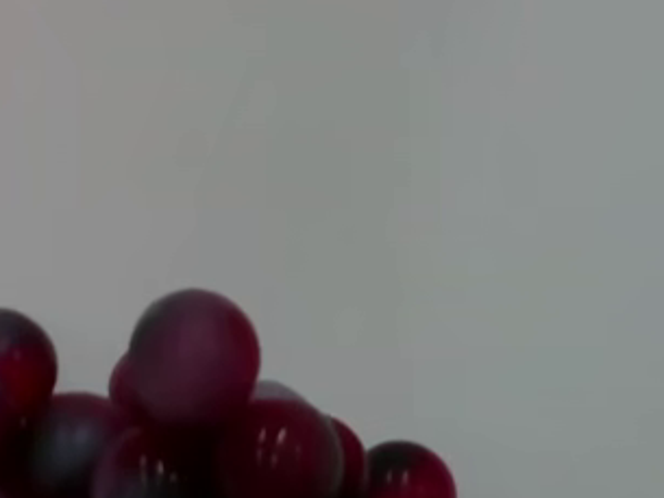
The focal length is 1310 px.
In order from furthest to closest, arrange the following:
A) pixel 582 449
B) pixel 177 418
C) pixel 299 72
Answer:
pixel 299 72, pixel 582 449, pixel 177 418

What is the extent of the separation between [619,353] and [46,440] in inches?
5.98

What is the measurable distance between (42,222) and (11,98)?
0.04m

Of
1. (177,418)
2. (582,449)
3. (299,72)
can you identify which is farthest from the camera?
(299,72)

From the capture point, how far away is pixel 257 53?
1.132 feet

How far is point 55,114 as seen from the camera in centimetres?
30.8

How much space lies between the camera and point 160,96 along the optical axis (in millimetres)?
323

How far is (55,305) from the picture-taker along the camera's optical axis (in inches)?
10.41

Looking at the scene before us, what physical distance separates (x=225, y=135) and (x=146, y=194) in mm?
31

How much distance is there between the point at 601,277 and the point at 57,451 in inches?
6.47

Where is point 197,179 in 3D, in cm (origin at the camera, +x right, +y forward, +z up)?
(-3.1, 30.5, 1.6)

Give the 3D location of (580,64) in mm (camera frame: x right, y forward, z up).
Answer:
(70, 380, 52)

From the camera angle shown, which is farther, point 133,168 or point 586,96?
point 586,96

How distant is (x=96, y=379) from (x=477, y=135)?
13.5 centimetres

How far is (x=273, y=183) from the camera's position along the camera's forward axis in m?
0.31

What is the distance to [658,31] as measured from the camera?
402mm

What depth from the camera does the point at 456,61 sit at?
14.39 inches

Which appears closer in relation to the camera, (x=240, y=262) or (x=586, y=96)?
(x=240, y=262)

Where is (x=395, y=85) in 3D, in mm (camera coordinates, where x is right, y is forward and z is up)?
(17, 351, 43)

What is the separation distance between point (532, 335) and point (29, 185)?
117 mm

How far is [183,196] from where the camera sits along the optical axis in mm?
300

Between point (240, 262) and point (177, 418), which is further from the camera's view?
point (240, 262)

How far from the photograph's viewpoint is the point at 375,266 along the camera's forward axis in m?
0.30
